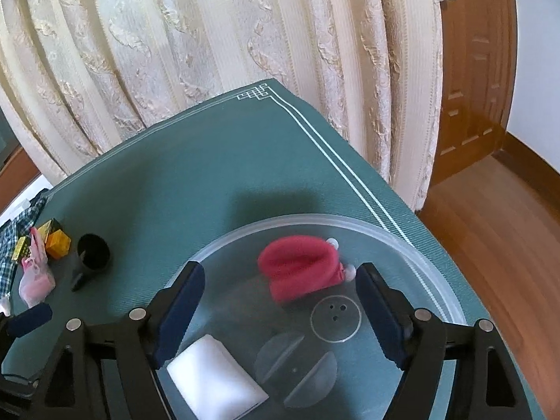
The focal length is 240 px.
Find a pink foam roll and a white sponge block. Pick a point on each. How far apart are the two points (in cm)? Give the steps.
Pink foam roll: at (302, 266), depth ~ 16.9 cm
White sponge block: at (217, 384), depth ~ 11.8 cm
Difference in the image plane ~ 9.0 cm
Depth difference = 16.9 - 11.8 = 5.1 cm
Straight-line distance = sqrt(difference in the image plane**2 + depth difference**2) = sqrt(9.0**2 + 5.1**2) = 10.3 cm
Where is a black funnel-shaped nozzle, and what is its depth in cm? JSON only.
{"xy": [91, 256], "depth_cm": 22.2}
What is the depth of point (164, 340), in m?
0.064
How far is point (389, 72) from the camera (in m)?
0.472
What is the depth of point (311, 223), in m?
0.180
